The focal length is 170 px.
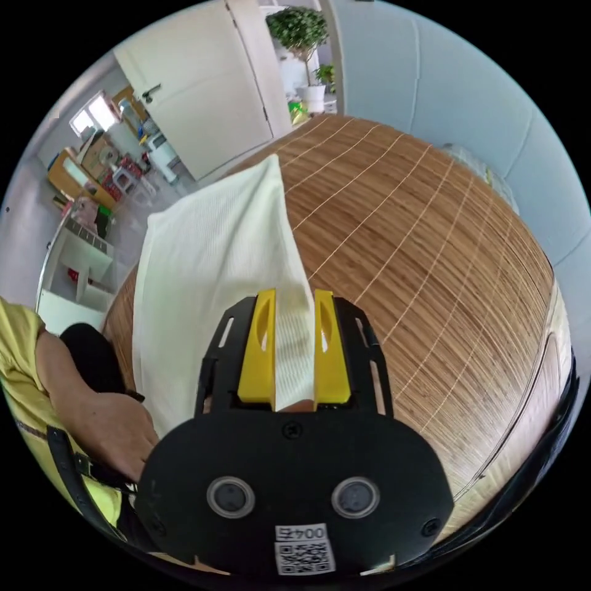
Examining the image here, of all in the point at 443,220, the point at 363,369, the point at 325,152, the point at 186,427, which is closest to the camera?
the point at 186,427

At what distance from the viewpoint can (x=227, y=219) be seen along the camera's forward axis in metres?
0.23

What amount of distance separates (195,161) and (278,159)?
4.497 ft

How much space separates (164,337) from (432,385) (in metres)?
0.35

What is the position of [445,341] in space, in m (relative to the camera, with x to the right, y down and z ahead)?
(0.169, 0.048, 0.151)

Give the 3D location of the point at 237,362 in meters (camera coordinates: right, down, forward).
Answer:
(-0.027, 0.028, 0.071)

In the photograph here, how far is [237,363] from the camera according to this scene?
70mm

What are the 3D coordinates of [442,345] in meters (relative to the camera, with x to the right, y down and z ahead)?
(0.164, 0.052, 0.151)

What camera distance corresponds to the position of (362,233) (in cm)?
20.4

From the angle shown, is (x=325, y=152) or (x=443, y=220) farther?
(x=325, y=152)

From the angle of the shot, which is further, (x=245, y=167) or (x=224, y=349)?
(x=245, y=167)

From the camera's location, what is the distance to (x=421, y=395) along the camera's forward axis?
142mm

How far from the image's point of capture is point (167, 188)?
1.29 m

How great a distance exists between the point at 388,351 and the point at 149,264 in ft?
1.26

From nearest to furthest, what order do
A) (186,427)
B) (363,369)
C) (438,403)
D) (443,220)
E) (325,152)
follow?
(186,427)
(363,369)
(438,403)
(443,220)
(325,152)

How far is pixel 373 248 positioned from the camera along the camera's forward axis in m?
0.20

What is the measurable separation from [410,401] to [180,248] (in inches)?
14.86

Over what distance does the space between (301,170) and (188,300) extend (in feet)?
0.92

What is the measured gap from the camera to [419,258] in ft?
0.60

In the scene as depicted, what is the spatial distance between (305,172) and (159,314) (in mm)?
335

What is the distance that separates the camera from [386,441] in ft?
0.13

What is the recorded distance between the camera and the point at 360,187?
0.742 feet
